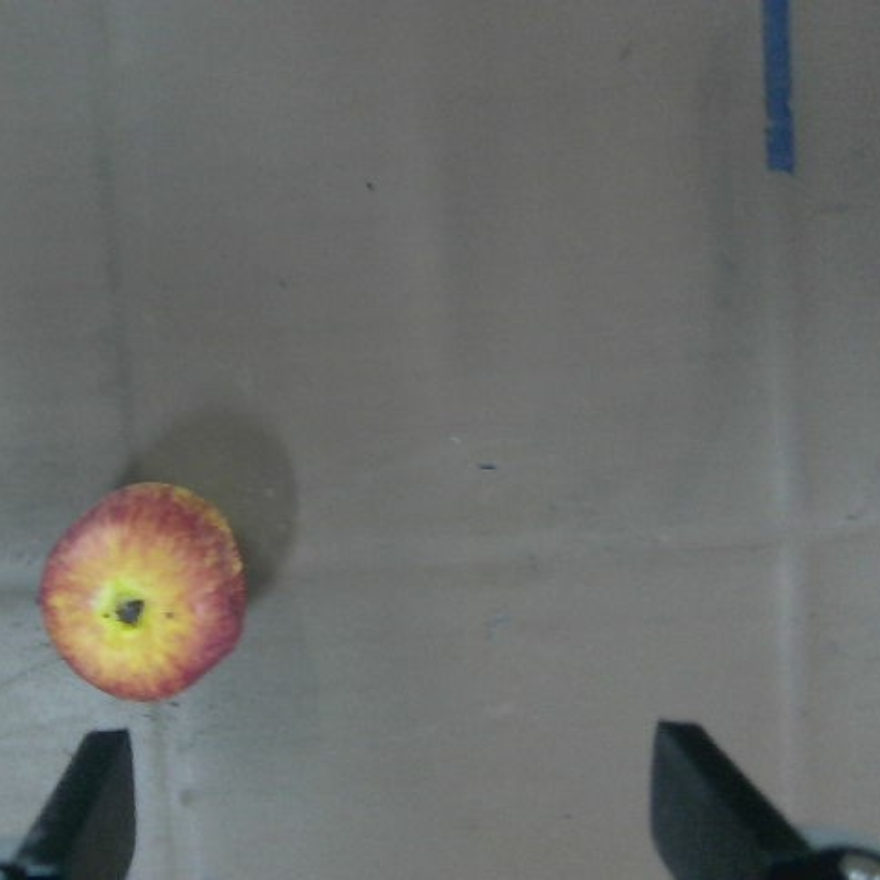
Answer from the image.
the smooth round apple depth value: 26.3 centimeters
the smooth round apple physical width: 6.7 centimeters
